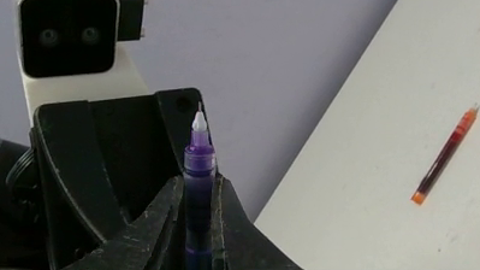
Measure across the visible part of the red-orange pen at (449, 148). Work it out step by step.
True size ≈ 12.3 cm
Opposite edges: (415, 202), (476, 106)
Size in pixels = √((476 − 415)² + (202 − 106)²) = 114 px
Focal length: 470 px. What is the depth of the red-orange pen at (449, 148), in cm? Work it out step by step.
Distance from the camera = focal length × true size / size in pixels = 470 × 12.3 / 114 = 50.7 cm
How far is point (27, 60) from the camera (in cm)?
20.6
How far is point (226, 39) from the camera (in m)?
0.660
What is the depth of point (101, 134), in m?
0.202
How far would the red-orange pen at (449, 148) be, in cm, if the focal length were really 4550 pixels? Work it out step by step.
Distance from the camera = focal length × true size / size in pixels = 4550 × 12.3 / 114 = 490.9 cm
